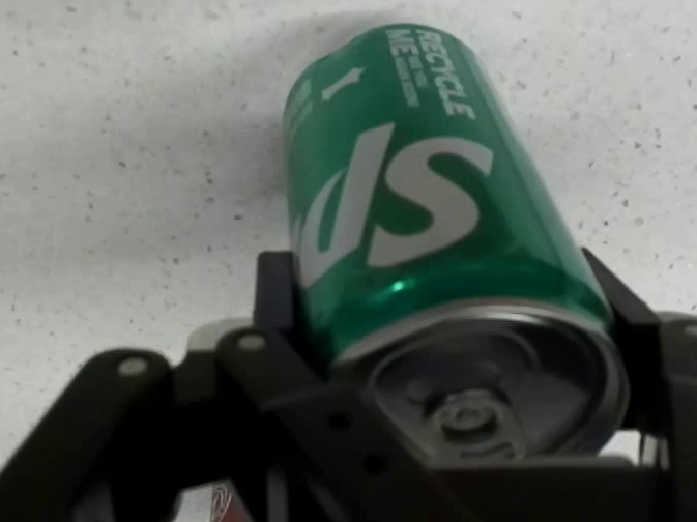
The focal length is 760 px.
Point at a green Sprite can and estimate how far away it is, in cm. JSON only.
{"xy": [457, 311], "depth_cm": 12.3}
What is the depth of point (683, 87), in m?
0.233
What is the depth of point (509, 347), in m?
0.130
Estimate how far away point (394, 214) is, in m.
0.138
